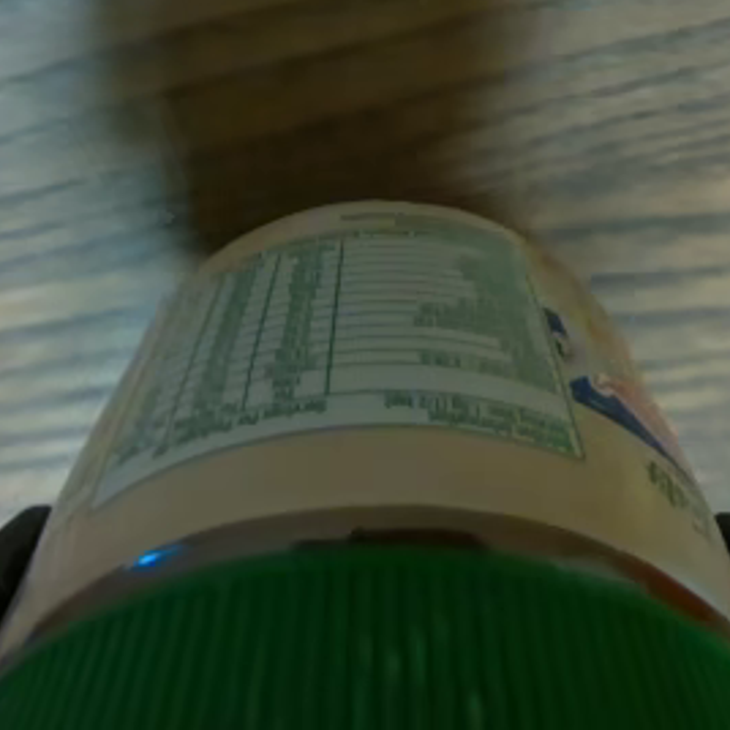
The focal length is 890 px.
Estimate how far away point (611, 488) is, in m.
0.071
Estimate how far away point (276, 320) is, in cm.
8.7
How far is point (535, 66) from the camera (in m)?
0.124
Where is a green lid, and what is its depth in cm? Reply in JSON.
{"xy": [347, 636], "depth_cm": 5.5}
